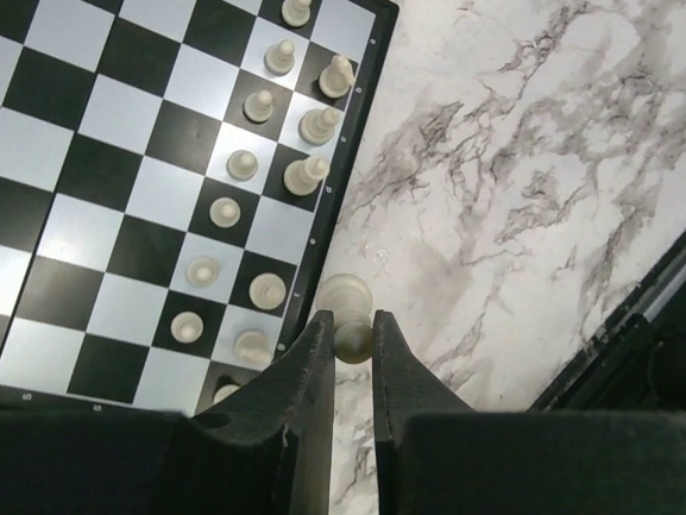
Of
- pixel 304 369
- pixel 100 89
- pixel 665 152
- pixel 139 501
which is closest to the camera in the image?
pixel 139 501

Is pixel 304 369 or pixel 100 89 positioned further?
pixel 100 89

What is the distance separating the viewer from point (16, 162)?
25.6 centimetres

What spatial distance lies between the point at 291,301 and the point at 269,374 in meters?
0.20

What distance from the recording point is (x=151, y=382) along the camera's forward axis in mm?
278

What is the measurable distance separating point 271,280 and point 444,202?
132 millimetres

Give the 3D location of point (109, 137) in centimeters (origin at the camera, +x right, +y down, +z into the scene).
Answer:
(-11.7, -6.1, 26.8)

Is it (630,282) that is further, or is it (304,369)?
(630,282)

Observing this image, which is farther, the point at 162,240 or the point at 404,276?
the point at 404,276

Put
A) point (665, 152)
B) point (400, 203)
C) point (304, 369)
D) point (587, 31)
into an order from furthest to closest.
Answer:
point (665, 152), point (587, 31), point (400, 203), point (304, 369)

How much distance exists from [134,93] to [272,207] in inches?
3.56

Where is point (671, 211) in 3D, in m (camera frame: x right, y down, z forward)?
(0.277, -0.039, 0.413)

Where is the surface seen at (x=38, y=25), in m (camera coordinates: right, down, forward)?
(-0.146, -0.112, 0.257)

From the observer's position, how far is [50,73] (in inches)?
10.21

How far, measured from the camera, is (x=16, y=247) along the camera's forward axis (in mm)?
257

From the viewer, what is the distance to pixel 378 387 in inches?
3.63

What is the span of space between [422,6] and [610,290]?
0.26 metres

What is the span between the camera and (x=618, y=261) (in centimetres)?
39.7

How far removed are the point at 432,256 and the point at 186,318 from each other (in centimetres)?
16.1

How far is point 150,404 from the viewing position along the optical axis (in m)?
0.28

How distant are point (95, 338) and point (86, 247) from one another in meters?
0.05

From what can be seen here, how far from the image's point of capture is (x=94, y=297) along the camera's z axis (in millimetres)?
268

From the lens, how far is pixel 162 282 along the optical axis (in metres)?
0.28
